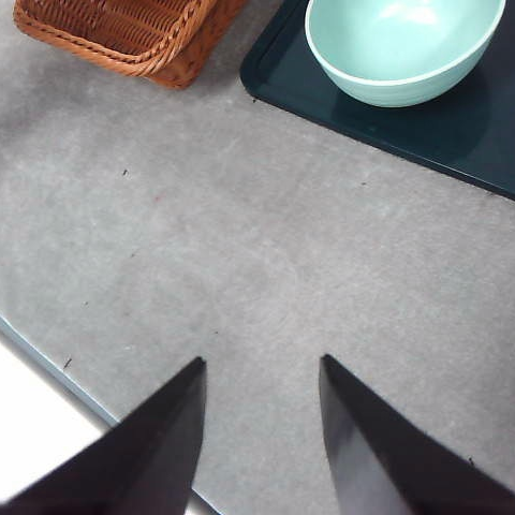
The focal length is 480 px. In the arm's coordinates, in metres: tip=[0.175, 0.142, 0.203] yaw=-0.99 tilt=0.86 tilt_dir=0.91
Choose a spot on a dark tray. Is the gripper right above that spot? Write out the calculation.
Dark tray: at (513, 131)
Going straight down, the gripper lands at: (370, 431)
Error right in the image ≈ 0.107 m
Error up in the image ≈ 0.178 m
Image right, in the arm's axes = (cos(yaw), sin(yaw)) = (cos(-0.99), sin(-0.99)) = (0.549, -0.836)
Image up, in the arm's axes = (-sin(yaw), cos(yaw)) = (0.836, 0.549)
Move = error right × image right + error up × image up = 0.107 × (0.549, -0.836) + 0.178 × (0.836, 0.549) = (0.208, 0.008) m
Goal = tip + move = (0.175, 0.142) + (0.208, 0.008) = (0.383, 0.150) m
Length of the move = √(0.208² + 0.008²) = 0.208 m
Lined up (within 0.02 m)? 0.208 ≥ 0.02, so no
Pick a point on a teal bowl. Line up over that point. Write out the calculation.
Teal bowl: at (392, 53)
Going straight down, the gripper lands at: (370, 431)
Error right in the image ≈ 0.041 m
Error up in the image ≈ 0.260 m
Image right, in the arm's axes = (cos(yaw), sin(yaw)) = (cos(-0.99), sin(-0.99)) = (0.549, -0.836)
Image up, in the arm's axes = (-sin(yaw), cos(yaw)) = (0.836, 0.549)
Move = error right × image right + error up × image up = 0.041 × (0.549, -0.836) + 0.260 × (0.836, 0.549) = (0.240, 0.108) m
Goal = tip + move = (0.175, 0.142) + (0.240, 0.108) = (0.415, 0.250) m
Length of the move = √(0.240² + 0.108²) = 0.263 m
Lined up already (within 0.02 m)? 0.263 ≥ 0.02, so no
